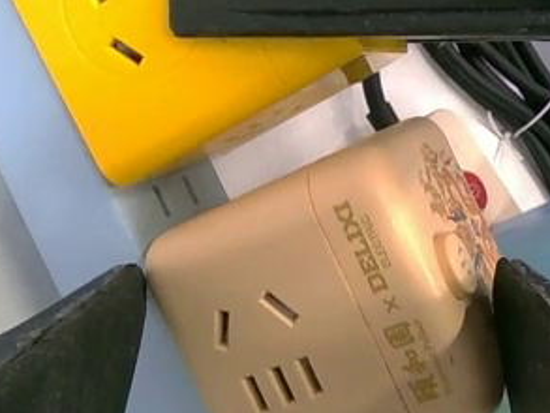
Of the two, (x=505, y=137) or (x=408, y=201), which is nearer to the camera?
(x=408, y=201)

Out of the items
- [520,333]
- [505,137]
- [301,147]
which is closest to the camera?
[520,333]

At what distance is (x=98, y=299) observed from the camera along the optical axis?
5.08 inches

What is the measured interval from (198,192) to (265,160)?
2.83 inches

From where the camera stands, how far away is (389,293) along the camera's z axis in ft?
0.418

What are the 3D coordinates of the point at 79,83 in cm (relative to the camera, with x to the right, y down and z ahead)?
(-3.7, -2.4, 14.3)

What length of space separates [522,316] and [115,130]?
0.271 feet

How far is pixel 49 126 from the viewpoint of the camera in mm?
155

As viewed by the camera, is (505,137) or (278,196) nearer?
(278,196)

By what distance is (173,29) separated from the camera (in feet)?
0.427

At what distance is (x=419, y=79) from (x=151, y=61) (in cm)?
20.2

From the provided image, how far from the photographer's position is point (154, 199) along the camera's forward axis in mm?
163

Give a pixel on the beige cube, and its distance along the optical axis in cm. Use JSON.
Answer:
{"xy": [293, 363], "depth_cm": 13.7}

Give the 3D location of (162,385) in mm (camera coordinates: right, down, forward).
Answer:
(-23, 37, 157)

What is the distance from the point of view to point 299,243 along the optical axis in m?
0.131

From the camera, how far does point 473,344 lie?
130mm

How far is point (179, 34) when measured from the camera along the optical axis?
0.426ft
